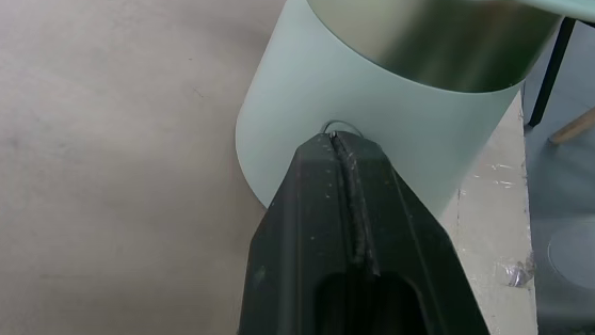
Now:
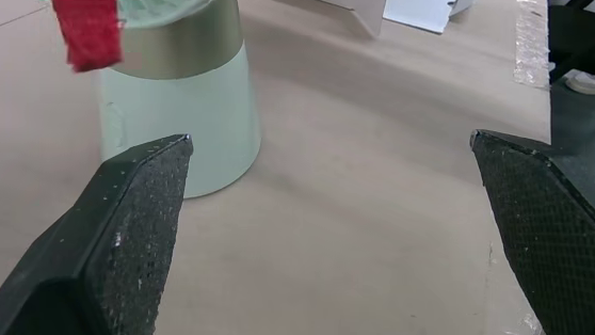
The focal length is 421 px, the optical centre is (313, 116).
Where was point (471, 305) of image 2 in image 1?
hidden
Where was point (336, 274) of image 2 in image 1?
hidden
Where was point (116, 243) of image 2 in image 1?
on the gripper
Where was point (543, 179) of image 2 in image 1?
on the gripper
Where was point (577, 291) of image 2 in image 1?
on the gripper
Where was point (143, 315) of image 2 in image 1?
on the gripper
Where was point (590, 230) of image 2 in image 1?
on the gripper
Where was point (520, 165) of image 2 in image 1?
on the gripper
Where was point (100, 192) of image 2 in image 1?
on the gripper
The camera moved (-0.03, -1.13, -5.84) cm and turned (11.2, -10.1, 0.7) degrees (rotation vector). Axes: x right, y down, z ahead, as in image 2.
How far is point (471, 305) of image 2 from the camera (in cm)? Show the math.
In image 1: hidden, so can't triangulate
Depth by eye ≈ 17.4 cm
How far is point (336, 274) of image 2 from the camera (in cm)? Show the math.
In image 1: hidden, so can't triangulate
Depth by eye ≈ 17.7 cm
